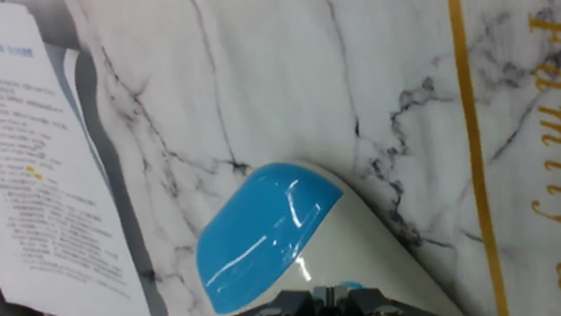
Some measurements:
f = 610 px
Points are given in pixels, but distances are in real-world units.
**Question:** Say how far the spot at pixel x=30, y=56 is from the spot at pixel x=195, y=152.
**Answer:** ~0.145 m

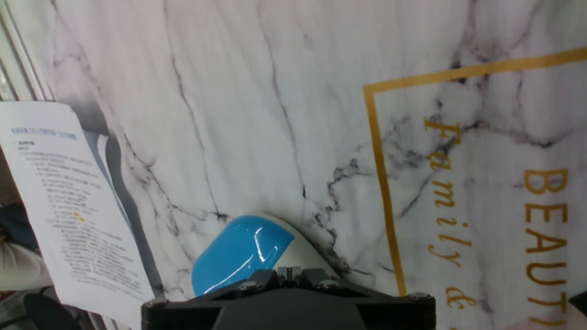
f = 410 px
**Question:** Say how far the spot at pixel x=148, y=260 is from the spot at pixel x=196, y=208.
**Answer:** ~0.130 m

